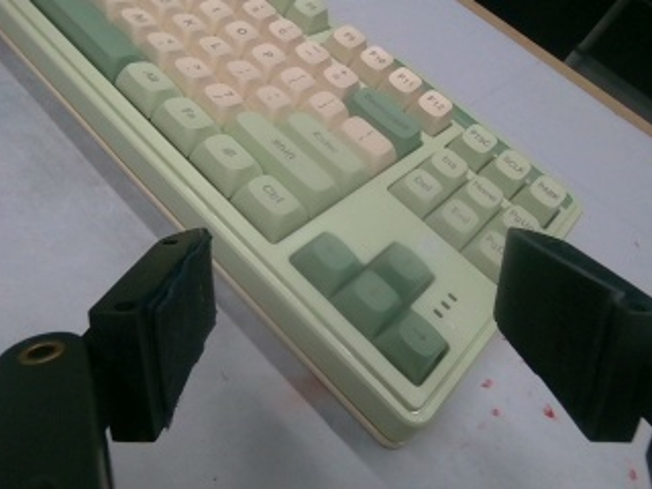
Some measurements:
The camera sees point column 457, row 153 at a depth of two hundred five millimetres.
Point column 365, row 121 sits one hundred ninety-seven millimetres from the camera.
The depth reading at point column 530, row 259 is ninety-one millimetres.
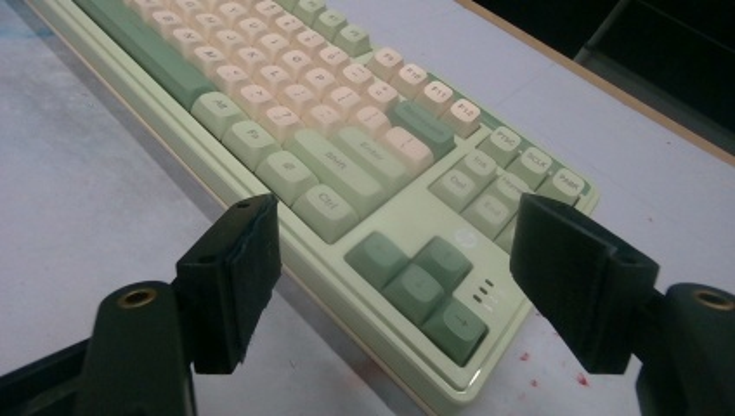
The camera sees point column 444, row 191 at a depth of one hundred seventy-four millimetres.
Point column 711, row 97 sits one thousand two hundred seventy-one millimetres from the camera.
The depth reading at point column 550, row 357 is one hundred sixty-seven millimetres.
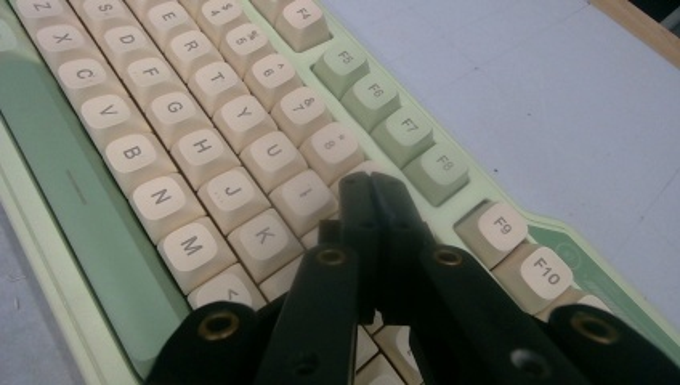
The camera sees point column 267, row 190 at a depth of one hundred seventeen millimetres.
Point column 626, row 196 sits one hundred eighty-six millimetres from the camera.
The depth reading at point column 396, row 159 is one hundred twenty-seven millimetres.
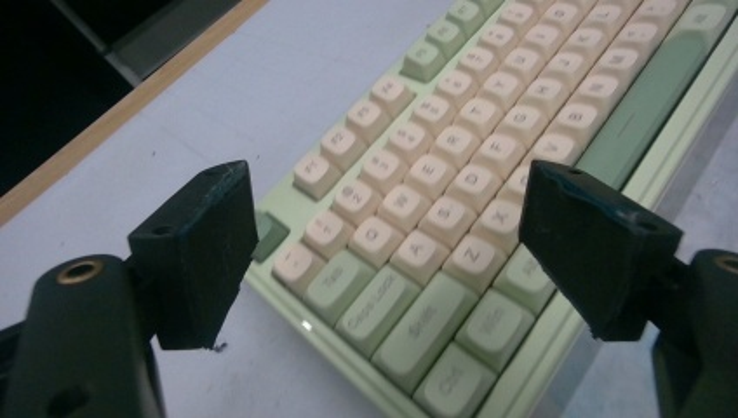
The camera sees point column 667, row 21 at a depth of one hundred seventy-one millimetres.
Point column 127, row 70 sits one thousand three hundred seventy millimetres from the camera.
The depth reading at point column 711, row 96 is one hundred fifty-three millimetres.
